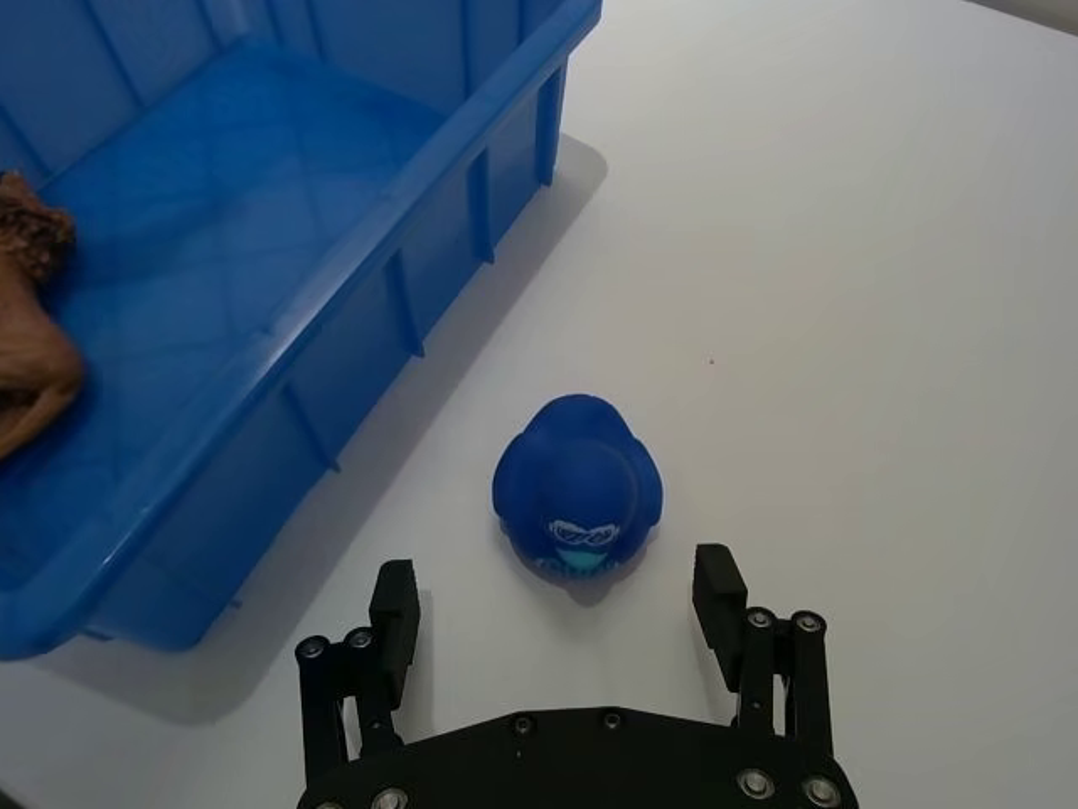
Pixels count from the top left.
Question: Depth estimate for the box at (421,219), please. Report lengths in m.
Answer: 0.175m

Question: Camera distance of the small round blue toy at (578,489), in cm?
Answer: 16.3cm

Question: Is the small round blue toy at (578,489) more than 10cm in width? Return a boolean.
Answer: False

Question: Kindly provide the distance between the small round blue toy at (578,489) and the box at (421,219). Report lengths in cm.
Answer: 8.1cm

